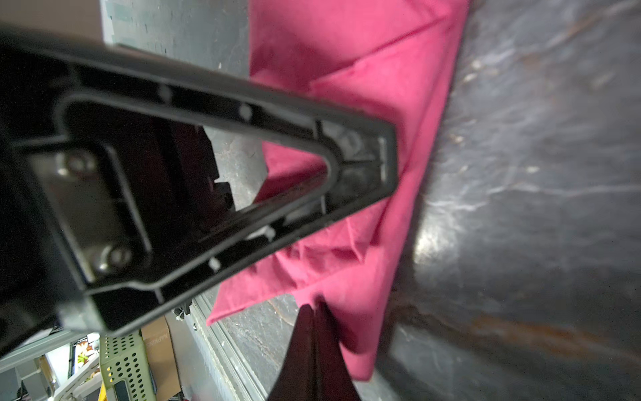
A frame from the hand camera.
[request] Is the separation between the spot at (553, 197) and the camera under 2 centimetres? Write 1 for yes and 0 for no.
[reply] 0
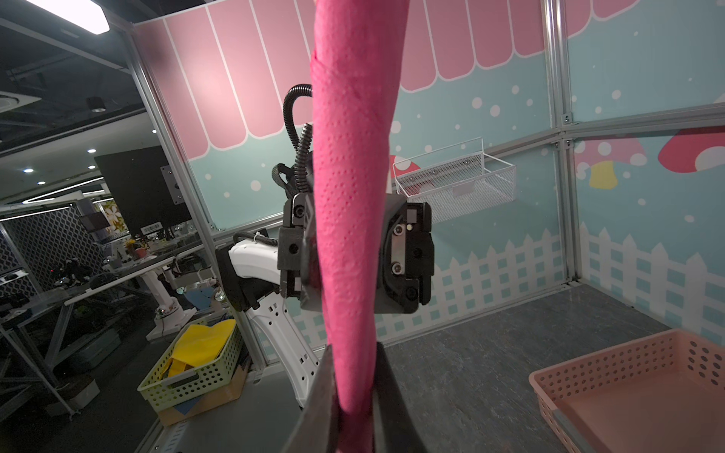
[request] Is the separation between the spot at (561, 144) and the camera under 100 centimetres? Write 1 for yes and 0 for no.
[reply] 1
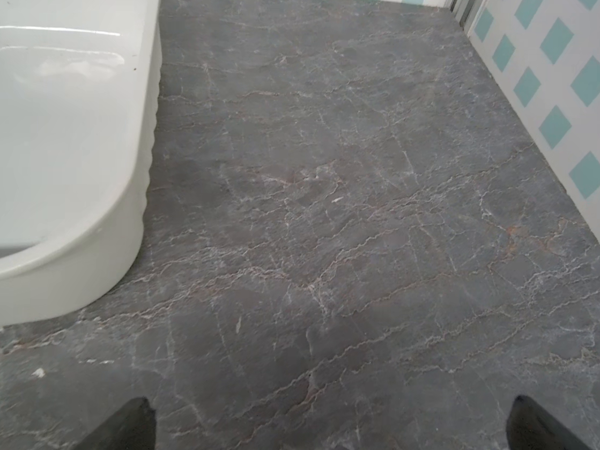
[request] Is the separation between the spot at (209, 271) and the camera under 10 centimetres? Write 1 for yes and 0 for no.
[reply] 0
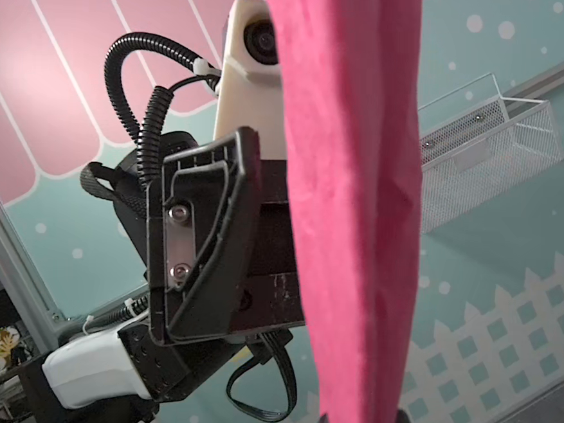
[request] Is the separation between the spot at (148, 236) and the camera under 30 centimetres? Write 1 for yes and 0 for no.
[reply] 1
